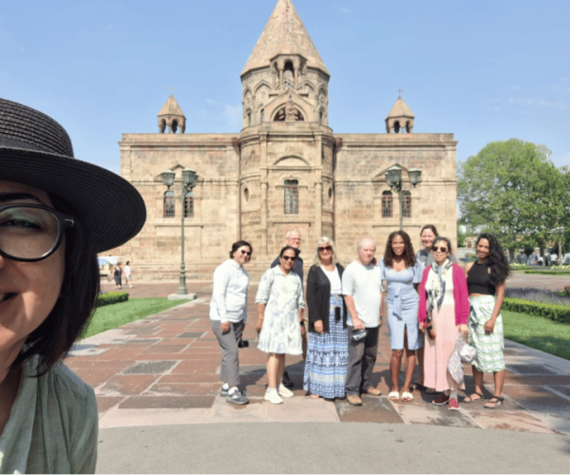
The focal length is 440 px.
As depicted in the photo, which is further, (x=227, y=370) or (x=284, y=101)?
(x=284, y=101)

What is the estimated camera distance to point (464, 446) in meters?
3.73

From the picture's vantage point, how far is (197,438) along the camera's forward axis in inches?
154

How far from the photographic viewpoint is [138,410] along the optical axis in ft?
15.5

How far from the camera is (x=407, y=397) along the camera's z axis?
204 inches

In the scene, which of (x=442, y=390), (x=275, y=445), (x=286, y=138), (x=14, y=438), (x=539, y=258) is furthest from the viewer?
(x=539, y=258)

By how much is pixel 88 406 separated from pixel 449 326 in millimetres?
4698

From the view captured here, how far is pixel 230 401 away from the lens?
5.06m

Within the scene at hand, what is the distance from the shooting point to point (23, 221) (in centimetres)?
104

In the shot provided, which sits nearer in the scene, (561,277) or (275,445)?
(275,445)

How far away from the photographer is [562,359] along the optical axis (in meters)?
7.06

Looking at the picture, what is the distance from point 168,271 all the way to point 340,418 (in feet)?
87.1

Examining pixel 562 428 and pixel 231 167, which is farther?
pixel 231 167

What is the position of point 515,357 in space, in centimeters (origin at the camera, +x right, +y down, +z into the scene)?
(382, 199, 729)

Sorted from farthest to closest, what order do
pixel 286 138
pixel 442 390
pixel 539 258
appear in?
pixel 539 258, pixel 286 138, pixel 442 390

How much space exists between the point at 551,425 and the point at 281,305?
3.06 m

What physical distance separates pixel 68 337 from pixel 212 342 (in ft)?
24.6

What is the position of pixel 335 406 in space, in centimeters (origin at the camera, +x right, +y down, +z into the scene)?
(58, 191, 499)

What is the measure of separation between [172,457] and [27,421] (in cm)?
277

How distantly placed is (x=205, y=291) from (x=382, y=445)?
56.9ft

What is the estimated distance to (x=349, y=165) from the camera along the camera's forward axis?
1206 inches

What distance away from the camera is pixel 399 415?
4656 millimetres

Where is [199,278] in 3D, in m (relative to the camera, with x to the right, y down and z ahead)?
(-5.59, 2.72, 28.88)
